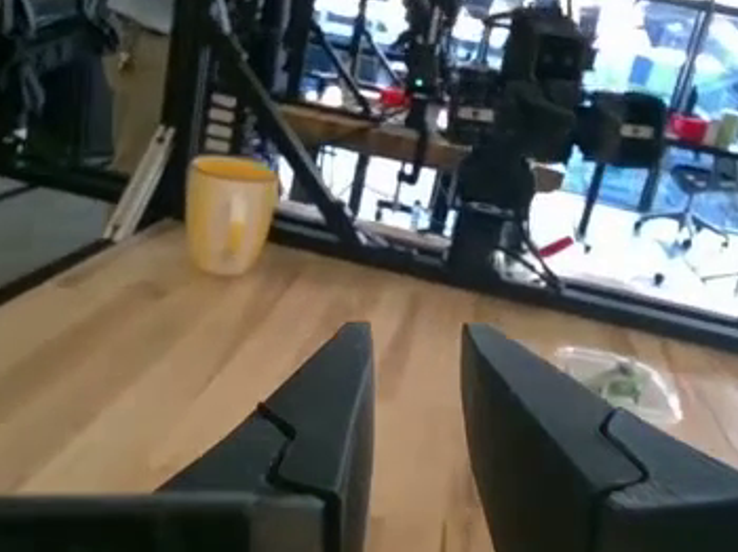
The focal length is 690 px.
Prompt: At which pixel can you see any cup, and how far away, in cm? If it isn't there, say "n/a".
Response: column 230, row 211, 64.0 cm

